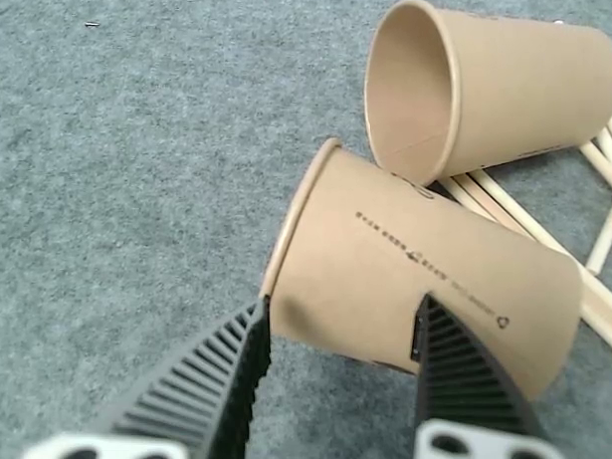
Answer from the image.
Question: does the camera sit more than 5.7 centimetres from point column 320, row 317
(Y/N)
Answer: Y

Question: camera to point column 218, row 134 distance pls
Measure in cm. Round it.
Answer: 23 centimetres

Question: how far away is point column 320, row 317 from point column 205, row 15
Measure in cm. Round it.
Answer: 23 centimetres

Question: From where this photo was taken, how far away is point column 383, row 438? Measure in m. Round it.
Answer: 0.16 metres

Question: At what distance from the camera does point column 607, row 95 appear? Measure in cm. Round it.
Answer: 18 centimetres

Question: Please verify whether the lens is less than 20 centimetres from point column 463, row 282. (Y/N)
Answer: Y

